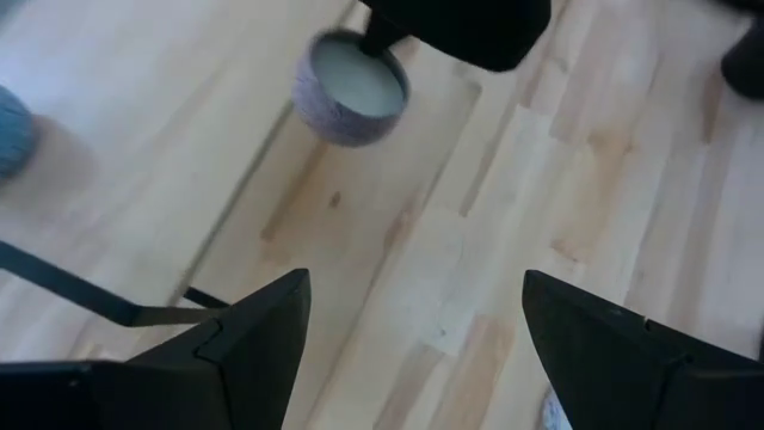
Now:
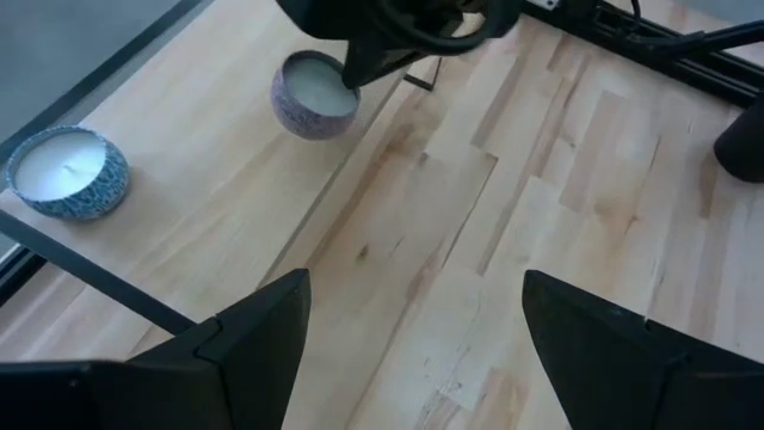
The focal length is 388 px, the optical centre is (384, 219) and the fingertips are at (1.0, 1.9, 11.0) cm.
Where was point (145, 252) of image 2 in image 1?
[61, 220]
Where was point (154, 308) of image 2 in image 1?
[80, 288]
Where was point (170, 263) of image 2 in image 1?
[93, 230]
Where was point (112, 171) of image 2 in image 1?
[5, 121]
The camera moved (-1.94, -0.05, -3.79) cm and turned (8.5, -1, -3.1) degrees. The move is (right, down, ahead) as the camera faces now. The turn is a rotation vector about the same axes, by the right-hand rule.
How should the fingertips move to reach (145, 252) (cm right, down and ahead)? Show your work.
In image 1: (61, 220)
Lens distortion: small
Without the rotation = (61, 220) rotated by (-8.5, 1, 3.1) degrees = (69, 260)
Shift in x = 69 - 145 = -76 px
Pixels from centre = 69 - 384 = -315 px
Depth = (focal length · move right - pixels from centre · move ahead) / shift = (388 · (-1.94) - (-315) · (-3.79)) / (-76) = (-752.72 - 1193.85) / (-76) = -1946.57 / (-76) = 25.6 cm
Right of the camera ≈ -16.0 cm
Down from the camera ≈ 2.2 cm
From the fingertips = (right, down, depth) - fingertips = (-16.0, 2.2, 25.6) - (1.0, 1.9, 11.0) = (-17.0, 0.3, 14.6) cm
Would closing now pinch that exact spot? no
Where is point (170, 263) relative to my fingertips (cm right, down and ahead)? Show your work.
In image 1: (93, 230)
Lens distortion: small
Without the rotation = (93, 230) rotated by (-8.5, 1, 3.1) degrees = (98, 272)
Shift in x = 98 - 170 = -72 px
Pixels from centre = 98 - 384 = -286 px
Depth = (focal length · move right - pixels from centre · move ahead) / shift = (388 · (-1.94) - (-286) · (-3.79)) / (-72) = (-752.72 - 1083.94) / (-72) = -1836.66 / (-72) = 25.5 cm
Right of the camera ≈ -14.3 cm
Down from the camera ≈ 2.9 cm
From the fingertips = (right, down, depth) - fingertips = (-14.3, 2.9, 25.5) - (1.0, 1.9, 11.0) = (-15.3, 1.0, 14.5) cm
Would closing now pinch that exact spot? no
